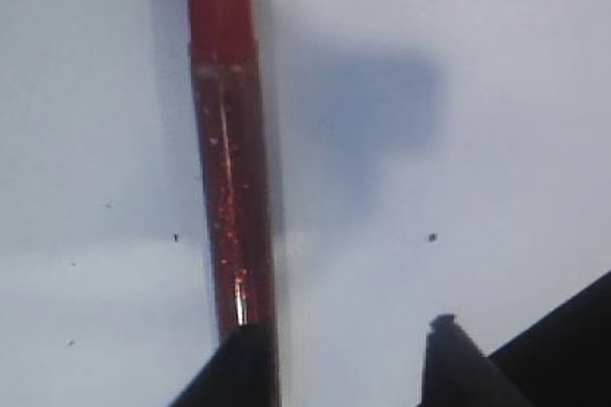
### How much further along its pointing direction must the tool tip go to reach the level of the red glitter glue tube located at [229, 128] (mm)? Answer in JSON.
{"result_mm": 38}

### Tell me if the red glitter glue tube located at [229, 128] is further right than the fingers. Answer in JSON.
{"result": false}

